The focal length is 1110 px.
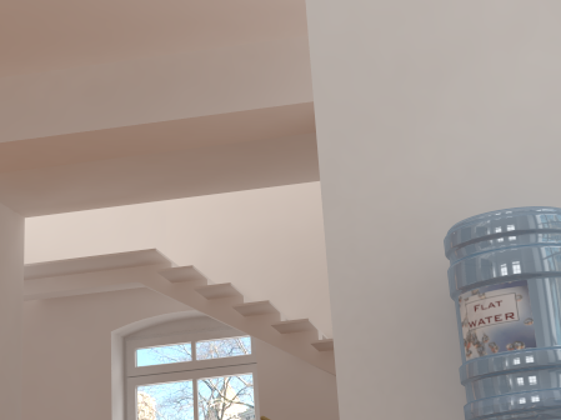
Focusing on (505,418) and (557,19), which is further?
(557,19)

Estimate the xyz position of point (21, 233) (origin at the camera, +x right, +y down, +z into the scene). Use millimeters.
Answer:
(-2077, 176, 9164)

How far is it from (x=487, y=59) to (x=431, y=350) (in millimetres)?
908

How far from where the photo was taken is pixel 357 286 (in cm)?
326

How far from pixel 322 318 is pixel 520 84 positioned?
6.62 metres

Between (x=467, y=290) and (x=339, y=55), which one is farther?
(x=339, y=55)

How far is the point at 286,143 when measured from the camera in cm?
792

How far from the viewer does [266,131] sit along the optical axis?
6503mm

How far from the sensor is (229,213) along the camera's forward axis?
33.5ft

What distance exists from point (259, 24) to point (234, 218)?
4326mm

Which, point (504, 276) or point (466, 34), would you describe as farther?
point (466, 34)

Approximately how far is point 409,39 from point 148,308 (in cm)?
703

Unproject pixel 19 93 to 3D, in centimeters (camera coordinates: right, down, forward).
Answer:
(-149, -67, 645)

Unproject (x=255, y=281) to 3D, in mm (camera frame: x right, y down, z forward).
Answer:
(-216, 633, 10001)

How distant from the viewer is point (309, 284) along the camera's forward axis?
390 inches

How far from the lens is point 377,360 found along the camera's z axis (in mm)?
3197

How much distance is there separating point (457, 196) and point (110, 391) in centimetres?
720

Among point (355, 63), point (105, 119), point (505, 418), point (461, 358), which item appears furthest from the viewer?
point (105, 119)

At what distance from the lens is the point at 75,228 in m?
10.5

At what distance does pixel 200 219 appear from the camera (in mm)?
10255

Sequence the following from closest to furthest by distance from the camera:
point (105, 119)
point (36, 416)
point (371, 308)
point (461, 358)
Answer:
point (461, 358) < point (371, 308) < point (105, 119) < point (36, 416)

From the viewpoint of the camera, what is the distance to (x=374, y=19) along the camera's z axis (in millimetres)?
3476

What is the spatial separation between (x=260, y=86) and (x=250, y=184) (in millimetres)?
2678
